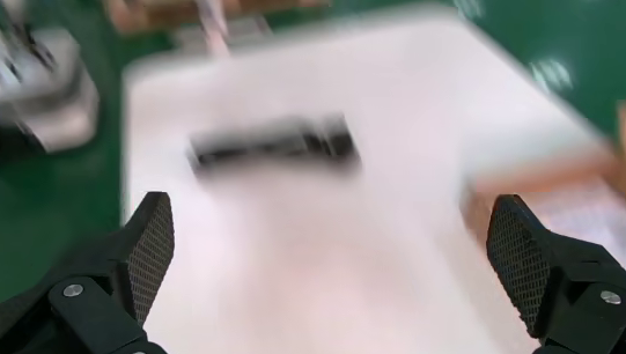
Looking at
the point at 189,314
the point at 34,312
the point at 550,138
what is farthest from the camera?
the point at 550,138

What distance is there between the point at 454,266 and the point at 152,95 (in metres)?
0.467

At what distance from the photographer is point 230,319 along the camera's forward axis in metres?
0.456

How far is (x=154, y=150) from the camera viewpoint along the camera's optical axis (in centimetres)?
61.9

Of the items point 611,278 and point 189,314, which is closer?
point 611,278

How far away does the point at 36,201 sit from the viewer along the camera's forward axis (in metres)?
0.578

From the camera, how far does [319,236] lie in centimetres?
52.2

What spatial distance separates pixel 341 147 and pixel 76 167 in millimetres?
327

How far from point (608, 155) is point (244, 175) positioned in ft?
1.274

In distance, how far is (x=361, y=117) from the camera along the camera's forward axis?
0.658 meters

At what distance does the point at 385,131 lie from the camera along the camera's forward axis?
0.637 m

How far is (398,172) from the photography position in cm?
58.6

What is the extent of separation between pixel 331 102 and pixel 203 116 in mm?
173

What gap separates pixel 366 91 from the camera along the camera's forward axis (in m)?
0.696

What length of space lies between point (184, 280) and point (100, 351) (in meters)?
0.420

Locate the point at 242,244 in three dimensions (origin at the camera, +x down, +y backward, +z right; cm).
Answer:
(6.9, -51.7, -7.3)

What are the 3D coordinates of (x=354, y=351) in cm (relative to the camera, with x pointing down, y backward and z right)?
(15.0, -43.5, 3.6)

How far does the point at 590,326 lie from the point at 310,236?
1.428 feet

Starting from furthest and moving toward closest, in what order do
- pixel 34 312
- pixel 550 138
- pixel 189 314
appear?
pixel 550 138
pixel 189 314
pixel 34 312

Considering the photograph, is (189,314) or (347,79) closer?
(189,314)

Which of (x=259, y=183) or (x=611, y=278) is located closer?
(x=611, y=278)

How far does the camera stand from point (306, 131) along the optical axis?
61.1cm

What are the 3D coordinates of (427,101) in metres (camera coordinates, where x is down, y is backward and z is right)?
(-0.102, -0.680, 0.153)
